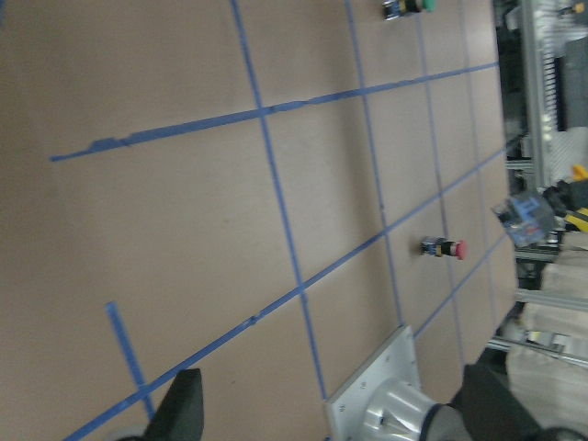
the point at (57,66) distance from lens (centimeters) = 35
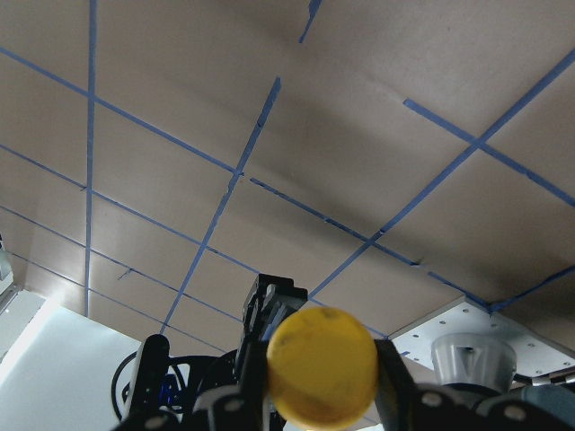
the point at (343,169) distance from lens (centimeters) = 58
